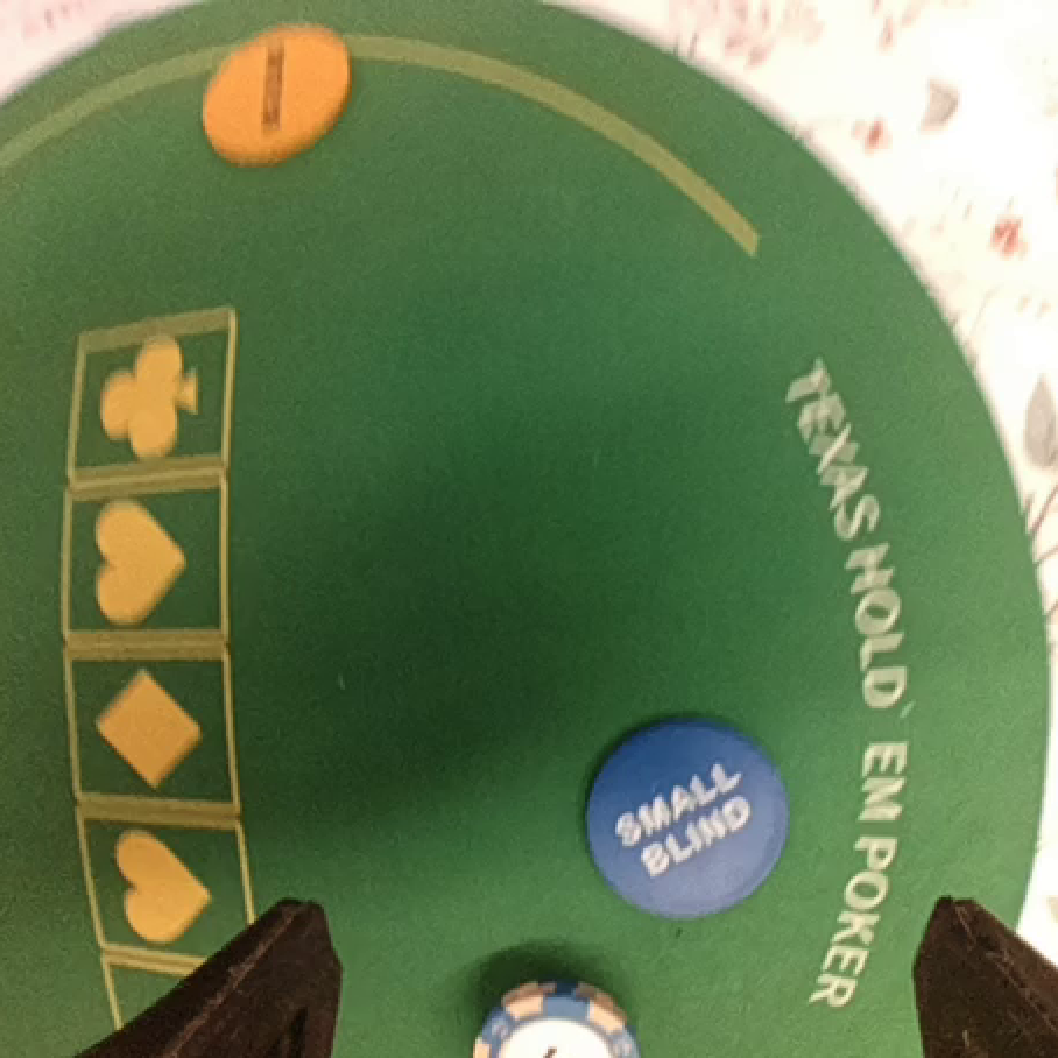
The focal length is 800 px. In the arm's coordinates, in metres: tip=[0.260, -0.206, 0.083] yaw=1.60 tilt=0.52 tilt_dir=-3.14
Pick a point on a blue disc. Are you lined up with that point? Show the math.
Blue disc: at (686, 814)
Spot straight below the gripper: (621, 808)
Offset right in the picture: about 0.015 m
Offset up in the picture: about -0.001 m
Picture right, in the arm's axes = (cos(yaw), sin(yaw)) = (cos(1.60), sin(1.60)) = (-0.029, 1.000)
Picture up, in the arm's axes = (-sin(yaw), cos(yaw)) = (-1.000, -0.029)
Move = offset right * picture right + offset up * picture up = 0.015 * (-0.029, 1.000) + (-0.001) * (-1.000, -0.029) = (0.001, 0.015) m
Target = tip + move = (0.260, -0.206) + (0.001, 0.015) = (0.261, -0.191) m
Distance to move = sqrt(0.001^2 + 0.015^2) = 0.015 m
Lined up (within 0.02 m)? 0.015 < 0.02, so yes
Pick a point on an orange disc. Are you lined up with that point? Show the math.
Orange disc: at (276, 94)
Spot straight below the gripper: (621, 808)
Offset right in the picture: about -0.097 m
Offset up in the picture: about 0.185 m
Picture right, in the arm's axes = (cos(yaw), sin(yaw)) = (cos(1.60), sin(1.60)) = (-0.029, 1.000)
Picture up, in the arm's axes = (-sin(yaw), cos(yaw)) = (-1.000, -0.029)
Move = offset right * picture right + offset up * picture up = -0.097 * (-0.029, 1.000) + 0.185 * (-1.000, -0.029) = (-0.182, -0.102) m
Target = tip + move = (0.260, -0.206) + (-0.182, -0.102) = (0.078, -0.308) m
Distance to move = sqrt((-0.182)^2 + (-0.102)^2) = 0.209 m
Lined up (within 0.02 m)? 0.209 >= 0.02, so no
